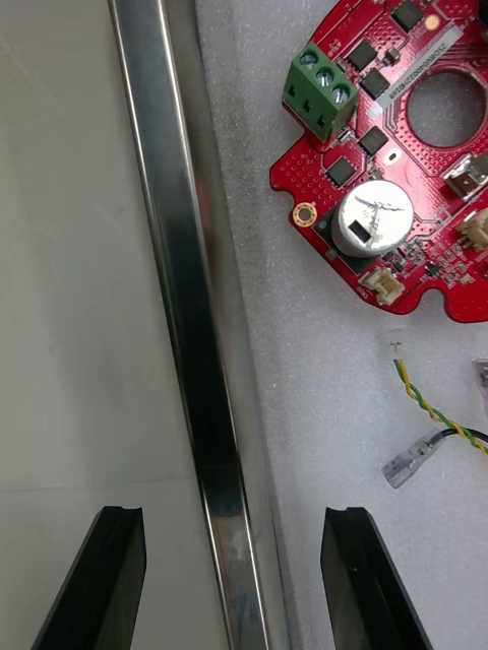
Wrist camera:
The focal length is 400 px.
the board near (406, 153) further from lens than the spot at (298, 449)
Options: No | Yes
No
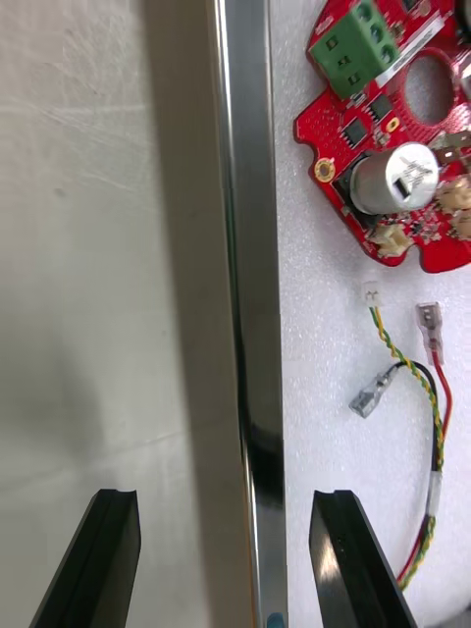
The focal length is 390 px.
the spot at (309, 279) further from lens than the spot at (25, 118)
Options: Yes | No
Yes
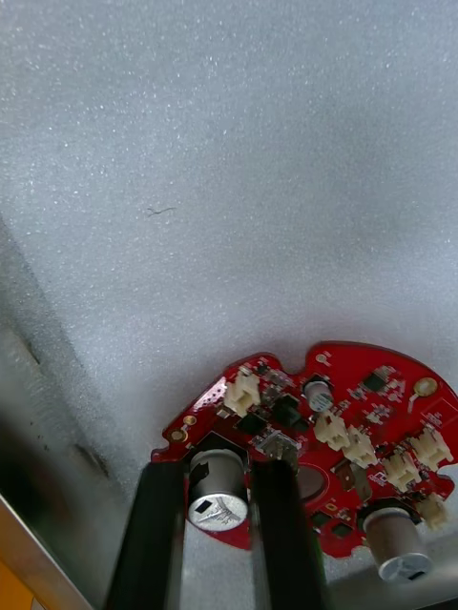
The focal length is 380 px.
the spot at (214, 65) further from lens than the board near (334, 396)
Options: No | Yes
No
